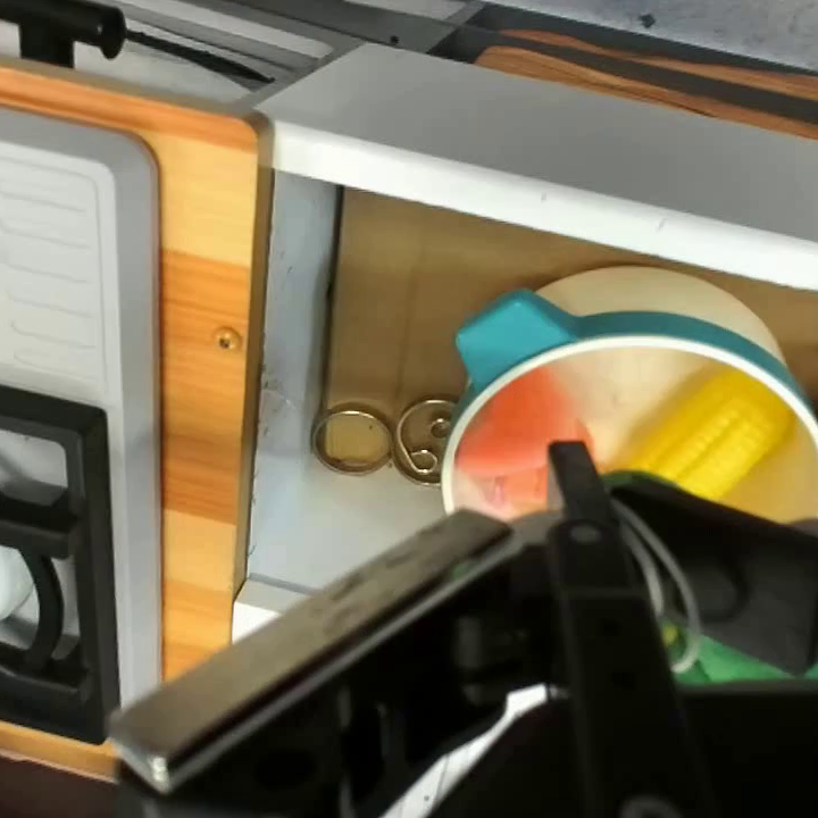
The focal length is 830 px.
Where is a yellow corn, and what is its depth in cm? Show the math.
Pixel: (718, 430)
Endpoints: (671, 403), (743, 478)
Size in the image = √((743 - 671)² + (478 - 403)²) = 104 px
Physical size ≈ 3.8 cm
Distance = focal length × physical size / size in the image = 830 × 3.8 / 104 = 30.3 cm
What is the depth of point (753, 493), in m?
0.294
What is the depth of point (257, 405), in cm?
25.5
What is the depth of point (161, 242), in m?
0.216
